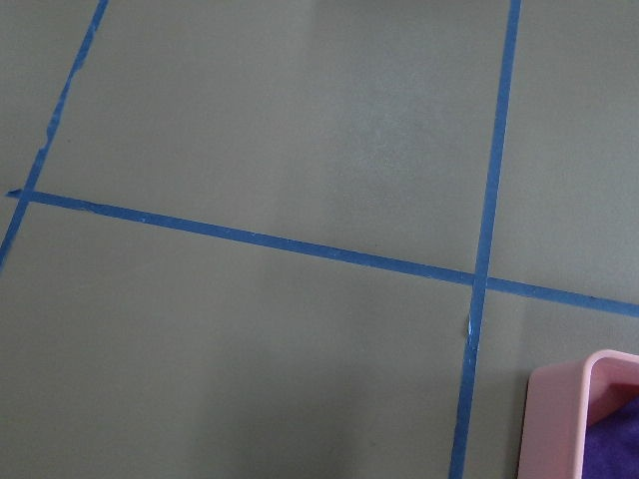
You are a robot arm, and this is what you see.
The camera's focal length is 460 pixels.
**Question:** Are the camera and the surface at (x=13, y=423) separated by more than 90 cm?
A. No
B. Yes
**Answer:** A. No

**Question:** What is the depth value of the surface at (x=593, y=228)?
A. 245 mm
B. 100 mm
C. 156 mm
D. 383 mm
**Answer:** D. 383 mm

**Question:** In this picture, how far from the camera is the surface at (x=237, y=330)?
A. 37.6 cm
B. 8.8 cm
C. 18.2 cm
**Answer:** A. 37.6 cm

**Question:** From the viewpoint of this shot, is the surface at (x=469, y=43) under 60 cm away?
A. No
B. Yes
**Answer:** B. Yes

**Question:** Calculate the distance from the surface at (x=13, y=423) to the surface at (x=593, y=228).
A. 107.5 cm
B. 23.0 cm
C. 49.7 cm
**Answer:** C. 49.7 cm

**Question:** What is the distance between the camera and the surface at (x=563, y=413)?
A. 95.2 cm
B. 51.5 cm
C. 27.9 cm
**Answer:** C. 27.9 cm

